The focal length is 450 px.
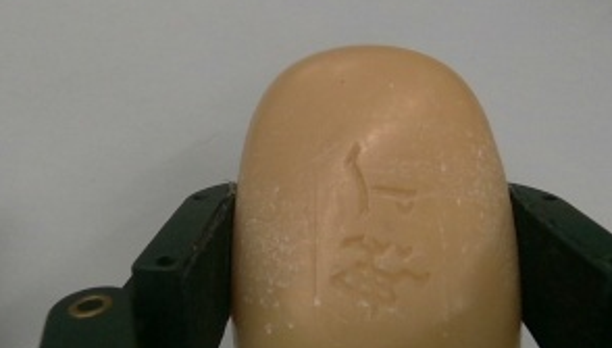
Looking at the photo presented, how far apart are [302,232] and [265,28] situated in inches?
7.06

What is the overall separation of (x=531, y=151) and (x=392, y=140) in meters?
0.138

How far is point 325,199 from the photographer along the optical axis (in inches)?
3.04

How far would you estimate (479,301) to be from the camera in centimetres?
7.2

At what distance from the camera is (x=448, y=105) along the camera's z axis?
0.283ft

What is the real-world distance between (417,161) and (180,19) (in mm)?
195

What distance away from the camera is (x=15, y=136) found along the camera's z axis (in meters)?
0.200

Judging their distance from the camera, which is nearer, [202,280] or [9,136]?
[202,280]

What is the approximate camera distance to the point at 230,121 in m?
0.202

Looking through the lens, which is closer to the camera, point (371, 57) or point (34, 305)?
point (371, 57)

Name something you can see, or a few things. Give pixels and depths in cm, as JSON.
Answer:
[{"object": "soap bar", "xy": [373, 253], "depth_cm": 7.3}]

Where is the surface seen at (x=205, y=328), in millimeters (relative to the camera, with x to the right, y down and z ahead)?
(-16, 25, 74)

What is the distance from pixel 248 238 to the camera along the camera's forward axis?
81 mm

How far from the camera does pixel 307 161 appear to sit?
81mm

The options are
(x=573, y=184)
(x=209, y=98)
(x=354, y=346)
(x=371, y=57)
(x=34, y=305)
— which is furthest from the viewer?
(x=209, y=98)

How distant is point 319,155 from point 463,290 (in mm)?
33

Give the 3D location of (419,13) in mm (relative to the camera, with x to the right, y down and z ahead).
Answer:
(60, -84, 238)

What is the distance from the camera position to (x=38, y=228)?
0.177m
